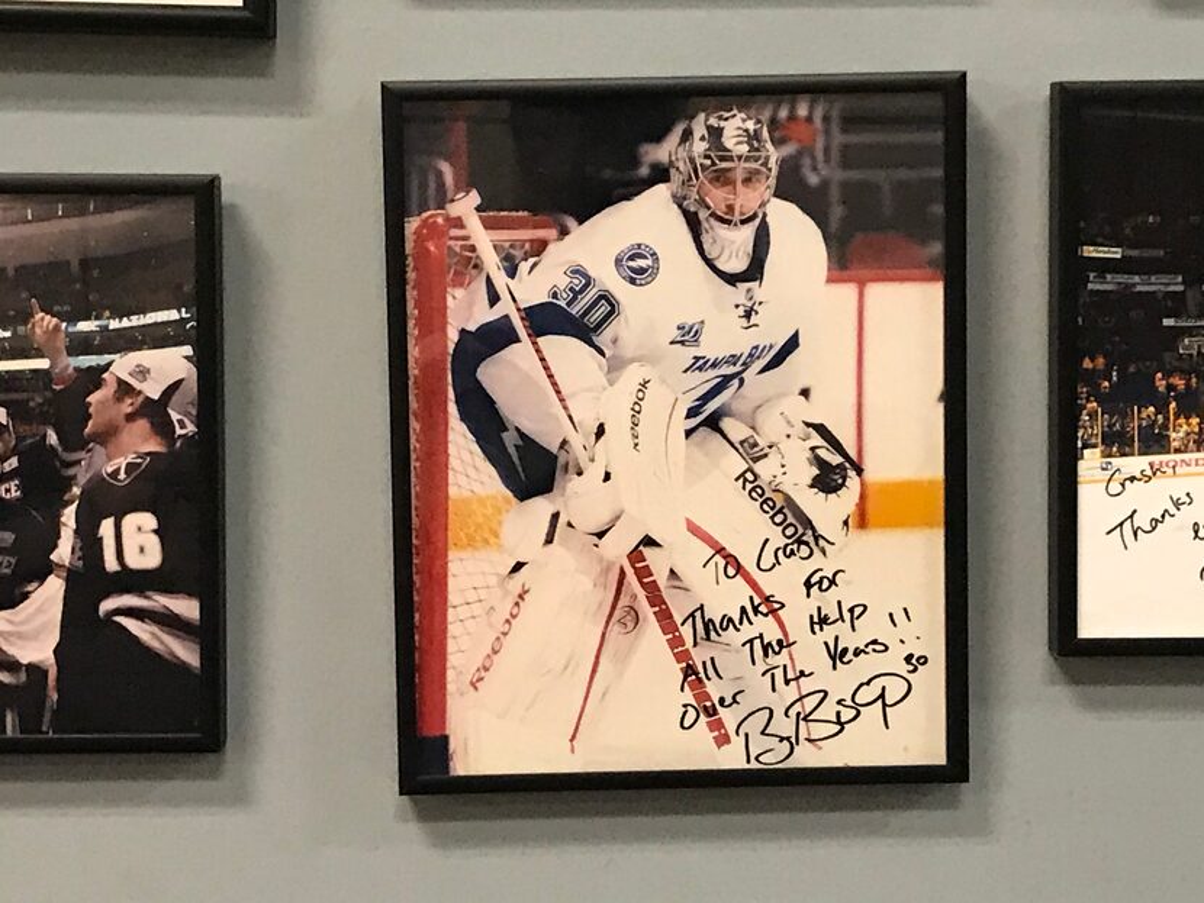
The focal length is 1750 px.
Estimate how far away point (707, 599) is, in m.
0.67
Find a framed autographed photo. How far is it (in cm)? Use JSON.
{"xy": [679, 434], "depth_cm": 67.2}
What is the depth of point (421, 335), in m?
0.67
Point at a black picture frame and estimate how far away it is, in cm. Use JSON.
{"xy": [411, 397], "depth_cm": 66.8}
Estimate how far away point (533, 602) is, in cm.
67.3
